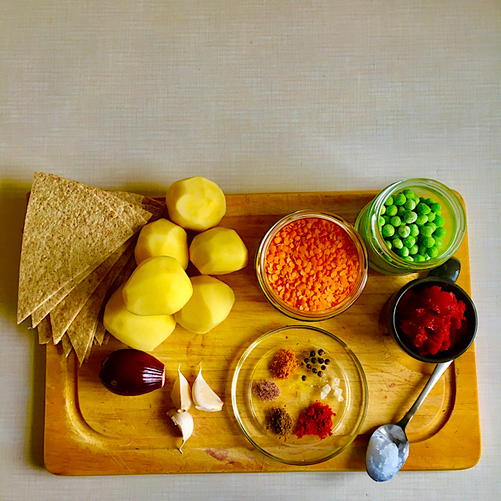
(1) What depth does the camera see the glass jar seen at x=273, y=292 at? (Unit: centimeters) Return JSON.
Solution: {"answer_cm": 59.8}
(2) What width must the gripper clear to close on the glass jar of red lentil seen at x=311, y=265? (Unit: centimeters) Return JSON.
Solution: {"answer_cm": 8.9}
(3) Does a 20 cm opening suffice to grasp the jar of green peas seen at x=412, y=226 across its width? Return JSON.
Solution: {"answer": true}
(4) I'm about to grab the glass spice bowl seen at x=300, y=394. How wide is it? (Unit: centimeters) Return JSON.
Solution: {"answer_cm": 11.4}
